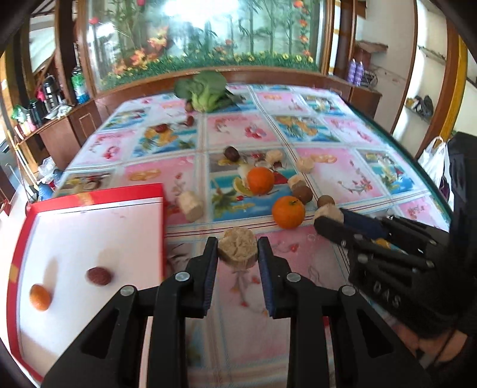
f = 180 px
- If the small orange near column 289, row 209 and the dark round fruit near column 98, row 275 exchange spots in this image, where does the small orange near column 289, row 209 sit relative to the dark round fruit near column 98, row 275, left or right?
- Left.
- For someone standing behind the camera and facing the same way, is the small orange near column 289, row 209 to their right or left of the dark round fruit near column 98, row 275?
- Right.
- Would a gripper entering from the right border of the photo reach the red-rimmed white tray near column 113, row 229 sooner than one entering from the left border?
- No.
